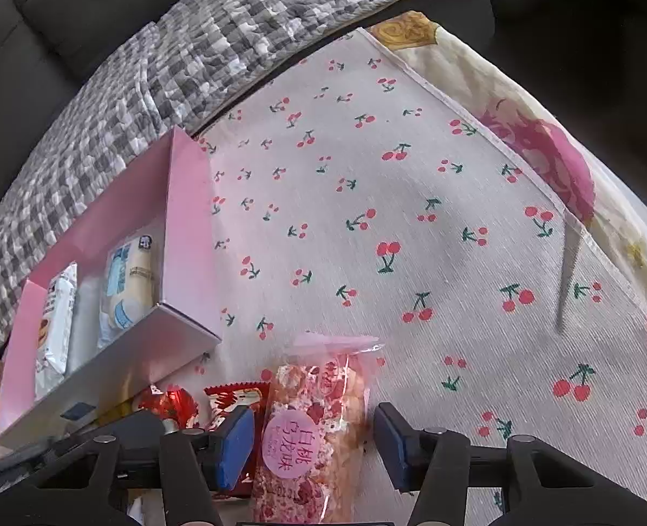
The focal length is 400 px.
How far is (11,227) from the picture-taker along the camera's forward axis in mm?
402

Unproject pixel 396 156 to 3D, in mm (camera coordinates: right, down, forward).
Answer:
(42, -63, 227)

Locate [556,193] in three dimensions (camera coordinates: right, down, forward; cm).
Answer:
(11.1, -3.6, 16.9)

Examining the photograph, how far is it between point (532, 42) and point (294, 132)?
0.295 m

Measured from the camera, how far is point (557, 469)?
0.220 ft

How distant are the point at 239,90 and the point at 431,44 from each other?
0.551 feet

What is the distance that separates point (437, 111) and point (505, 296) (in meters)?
0.132

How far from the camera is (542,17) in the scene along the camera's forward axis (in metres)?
0.328

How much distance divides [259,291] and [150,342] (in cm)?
6.9

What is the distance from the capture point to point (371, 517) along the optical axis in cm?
13.8

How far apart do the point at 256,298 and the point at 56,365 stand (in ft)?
0.661

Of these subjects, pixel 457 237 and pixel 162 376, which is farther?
pixel 162 376

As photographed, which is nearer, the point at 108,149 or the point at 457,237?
the point at 457,237

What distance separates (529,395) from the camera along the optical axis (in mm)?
133

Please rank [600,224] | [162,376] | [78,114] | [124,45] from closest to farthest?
[600,224] < [162,376] < [78,114] < [124,45]

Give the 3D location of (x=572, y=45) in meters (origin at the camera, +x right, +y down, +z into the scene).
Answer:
(0.277, -0.256, 0.345)

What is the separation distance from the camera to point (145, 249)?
0.952ft

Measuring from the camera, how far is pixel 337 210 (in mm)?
231

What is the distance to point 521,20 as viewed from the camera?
336mm

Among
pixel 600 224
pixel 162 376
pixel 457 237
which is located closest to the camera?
pixel 600 224

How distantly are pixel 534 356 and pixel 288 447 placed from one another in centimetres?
10.2

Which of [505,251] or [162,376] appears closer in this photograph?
[505,251]

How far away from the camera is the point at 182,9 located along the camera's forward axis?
57.7cm
